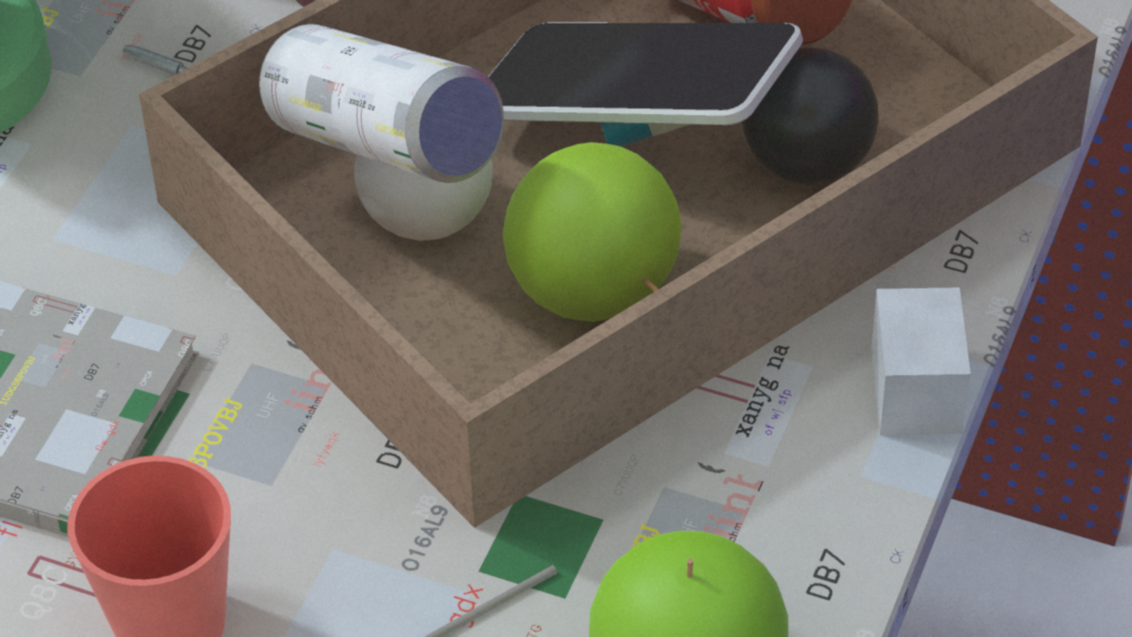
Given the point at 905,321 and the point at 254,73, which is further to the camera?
the point at 254,73

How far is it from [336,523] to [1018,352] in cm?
103.9

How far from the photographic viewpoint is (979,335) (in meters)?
1.412

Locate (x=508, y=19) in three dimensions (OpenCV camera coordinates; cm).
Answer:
(-3.0, -15.6, 155.8)

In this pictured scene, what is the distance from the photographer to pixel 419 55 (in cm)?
135.4

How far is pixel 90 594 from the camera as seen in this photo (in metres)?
1.322

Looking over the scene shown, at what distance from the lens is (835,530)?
1.338 meters

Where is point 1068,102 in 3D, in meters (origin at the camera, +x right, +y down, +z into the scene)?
(0.245, -0.105, 1.458)

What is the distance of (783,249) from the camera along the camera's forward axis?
136.8 centimetres

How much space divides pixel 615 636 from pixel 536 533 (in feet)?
0.400

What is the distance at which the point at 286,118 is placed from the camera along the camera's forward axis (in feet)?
4.624

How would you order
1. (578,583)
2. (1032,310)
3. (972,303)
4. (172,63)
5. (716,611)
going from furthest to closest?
(1032,310)
(172,63)
(972,303)
(578,583)
(716,611)

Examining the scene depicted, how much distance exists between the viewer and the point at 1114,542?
2400 mm

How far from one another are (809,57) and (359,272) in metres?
0.241

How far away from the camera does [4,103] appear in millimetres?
1497

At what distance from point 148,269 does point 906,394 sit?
0.375m

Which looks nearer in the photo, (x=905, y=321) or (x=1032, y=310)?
(x=905, y=321)
